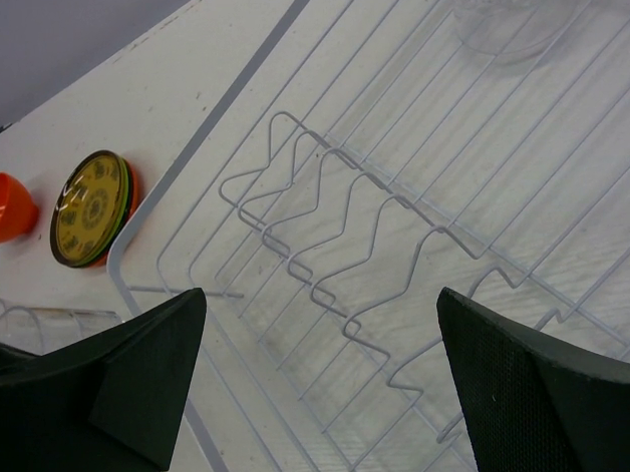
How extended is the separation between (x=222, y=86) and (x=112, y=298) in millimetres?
283

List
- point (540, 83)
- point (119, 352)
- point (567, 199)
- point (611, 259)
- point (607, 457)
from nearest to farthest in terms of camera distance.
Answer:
point (607, 457), point (119, 352), point (611, 259), point (567, 199), point (540, 83)

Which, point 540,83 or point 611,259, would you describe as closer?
point 611,259

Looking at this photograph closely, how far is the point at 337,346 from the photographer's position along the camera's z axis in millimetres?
309

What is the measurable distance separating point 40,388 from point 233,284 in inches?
12.55

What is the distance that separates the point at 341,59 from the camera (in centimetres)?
39.3

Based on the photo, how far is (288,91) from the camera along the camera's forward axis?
0.418m

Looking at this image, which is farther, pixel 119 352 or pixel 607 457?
pixel 119 352

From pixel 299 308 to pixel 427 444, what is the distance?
141 millimetres

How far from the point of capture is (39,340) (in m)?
0.513

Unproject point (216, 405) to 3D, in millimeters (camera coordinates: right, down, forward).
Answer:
(-88, 151, 350)

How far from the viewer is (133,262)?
0.465 m

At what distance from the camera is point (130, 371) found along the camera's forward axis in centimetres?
9.2

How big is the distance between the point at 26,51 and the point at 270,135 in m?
0.538

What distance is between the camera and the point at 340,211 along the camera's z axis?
1.126 feet

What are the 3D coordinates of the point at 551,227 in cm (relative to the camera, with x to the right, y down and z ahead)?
(15.7, -0.5, 25.8)

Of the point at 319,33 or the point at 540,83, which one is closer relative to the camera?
the point at 540,83

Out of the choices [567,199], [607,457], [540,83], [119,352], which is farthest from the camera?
[540,83]

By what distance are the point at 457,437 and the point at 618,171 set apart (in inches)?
7.85

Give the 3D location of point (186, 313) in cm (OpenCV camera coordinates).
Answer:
(-4.2, 2.5, 12.9)

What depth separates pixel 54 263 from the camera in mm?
552

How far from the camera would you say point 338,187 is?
0.352m

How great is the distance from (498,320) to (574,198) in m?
0.197
